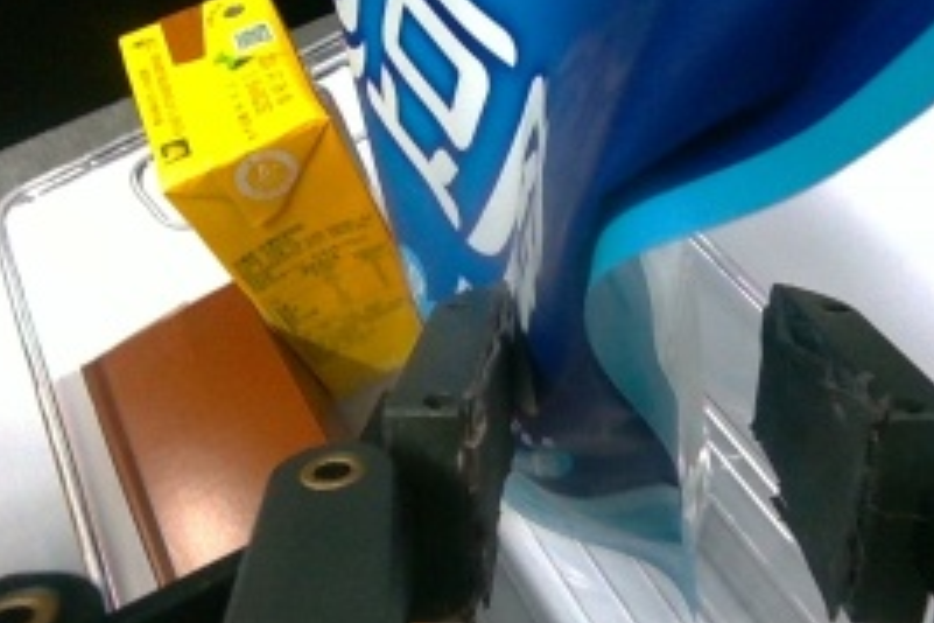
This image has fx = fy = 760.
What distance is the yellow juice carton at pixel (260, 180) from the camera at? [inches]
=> approximately 6.9 in
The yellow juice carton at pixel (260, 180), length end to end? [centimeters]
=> approximately 11.9 cm
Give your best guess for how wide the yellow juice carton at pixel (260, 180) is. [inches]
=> approximately 1.6 in
